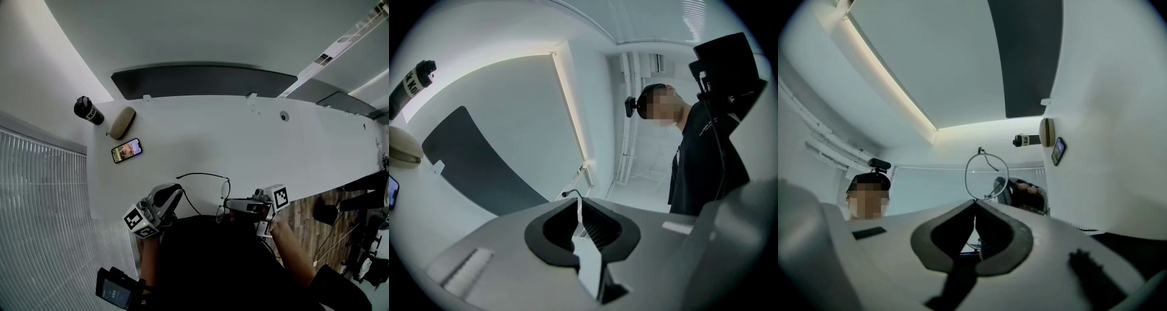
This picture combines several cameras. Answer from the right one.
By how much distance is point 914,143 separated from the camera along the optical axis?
1209 millimetres

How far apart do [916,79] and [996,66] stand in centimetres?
54.5

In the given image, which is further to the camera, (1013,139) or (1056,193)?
(1013,139)

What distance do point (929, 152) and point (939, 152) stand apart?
6.02 inches

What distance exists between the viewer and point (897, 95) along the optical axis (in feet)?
2.141

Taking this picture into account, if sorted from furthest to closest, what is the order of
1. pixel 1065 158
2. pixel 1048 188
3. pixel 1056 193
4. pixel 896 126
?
pixel 896 126
pixel 1048 188
pixel 1056 193
pixel 1065 158

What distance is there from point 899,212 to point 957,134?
1226 millimetres

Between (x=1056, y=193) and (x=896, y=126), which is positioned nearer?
(x=1056, y=193)

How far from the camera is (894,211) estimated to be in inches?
42.11

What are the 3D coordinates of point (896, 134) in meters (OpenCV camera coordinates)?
(-0.911, -0.239, 1.045)

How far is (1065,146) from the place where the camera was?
36.5 centimetres

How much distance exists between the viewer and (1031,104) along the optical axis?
0.487 metres

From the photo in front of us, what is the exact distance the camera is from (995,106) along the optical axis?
73.8 cm

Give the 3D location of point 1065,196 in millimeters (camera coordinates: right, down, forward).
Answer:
(457, 211, 378)

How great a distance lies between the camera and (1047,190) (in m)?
0.630

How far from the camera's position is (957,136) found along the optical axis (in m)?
1.049

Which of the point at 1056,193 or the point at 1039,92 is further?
the point at 1056,193

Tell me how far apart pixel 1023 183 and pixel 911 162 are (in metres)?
1.336

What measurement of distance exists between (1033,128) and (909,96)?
1.113m

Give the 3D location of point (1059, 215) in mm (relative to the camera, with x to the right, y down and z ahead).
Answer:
(475, 342, 406)

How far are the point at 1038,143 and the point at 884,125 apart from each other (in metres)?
1.497

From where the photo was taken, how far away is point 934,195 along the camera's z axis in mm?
959

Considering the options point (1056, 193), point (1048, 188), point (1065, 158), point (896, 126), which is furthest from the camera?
point (896, 126)
